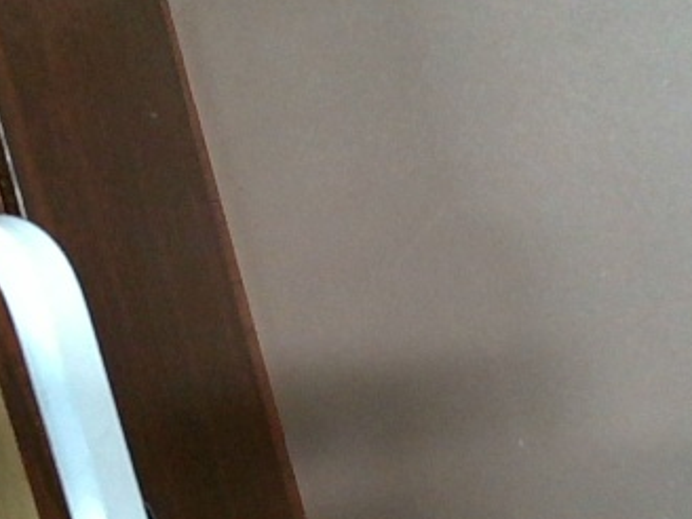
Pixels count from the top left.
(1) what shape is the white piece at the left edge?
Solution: It's a long flat bar that curves over at the top.
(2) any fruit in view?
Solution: No, none in view.
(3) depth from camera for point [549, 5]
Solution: 26.1 centimeters
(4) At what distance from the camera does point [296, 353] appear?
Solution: 29.3 centimeters
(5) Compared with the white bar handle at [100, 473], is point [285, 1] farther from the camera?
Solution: yes
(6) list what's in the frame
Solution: A curved white bar, a dark brown wood-look strip, and a plain greyish-brown surface with soft shadows.
